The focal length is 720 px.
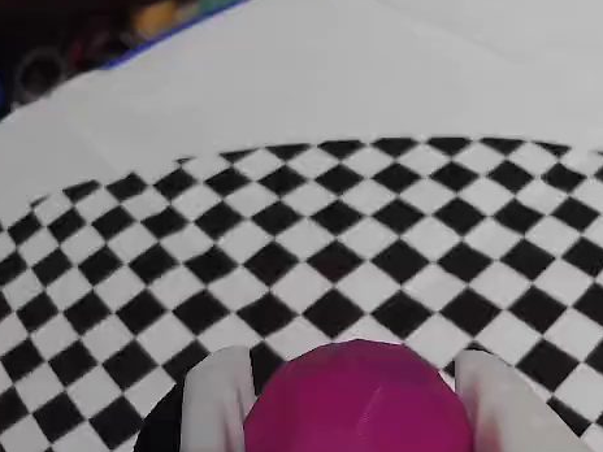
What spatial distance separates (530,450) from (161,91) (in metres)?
0.403

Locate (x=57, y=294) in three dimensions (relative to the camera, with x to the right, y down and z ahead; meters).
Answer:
(-0.121, 0.032, 0.327)

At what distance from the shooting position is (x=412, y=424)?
94 mm

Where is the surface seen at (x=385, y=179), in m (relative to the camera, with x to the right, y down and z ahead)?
(0.042, -0.023, 0.358)

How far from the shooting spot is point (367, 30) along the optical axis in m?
0.478

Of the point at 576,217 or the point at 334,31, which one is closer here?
the point at 576,217

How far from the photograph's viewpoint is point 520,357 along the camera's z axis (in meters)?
0.271

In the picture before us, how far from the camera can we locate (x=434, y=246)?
1.055 ft

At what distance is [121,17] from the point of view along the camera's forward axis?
124.3cm

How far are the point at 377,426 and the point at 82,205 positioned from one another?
1.025 ft

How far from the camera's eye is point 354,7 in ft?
1.666

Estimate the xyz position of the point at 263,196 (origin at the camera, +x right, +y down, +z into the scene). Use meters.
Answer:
(-0.019, -0.015, 0.360)

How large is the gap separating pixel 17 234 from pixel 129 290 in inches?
3.67

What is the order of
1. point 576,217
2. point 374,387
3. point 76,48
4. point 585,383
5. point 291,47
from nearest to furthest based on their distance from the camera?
point 374,387 → point 585,383 → point 576,217 → point 291,47 → point 76,48

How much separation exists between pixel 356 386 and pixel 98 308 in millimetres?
243

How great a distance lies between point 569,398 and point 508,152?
0.505ft

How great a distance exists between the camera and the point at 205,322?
0.304m

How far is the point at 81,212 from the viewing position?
37.0 cm

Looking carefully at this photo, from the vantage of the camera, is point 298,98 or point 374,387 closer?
point 374,387

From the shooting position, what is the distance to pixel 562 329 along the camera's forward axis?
10.95 inches

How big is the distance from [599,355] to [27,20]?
1.157 m

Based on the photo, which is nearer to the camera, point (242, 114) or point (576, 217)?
point (576, 217)

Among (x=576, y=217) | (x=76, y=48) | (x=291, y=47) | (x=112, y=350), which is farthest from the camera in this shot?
(x=76, y=48)
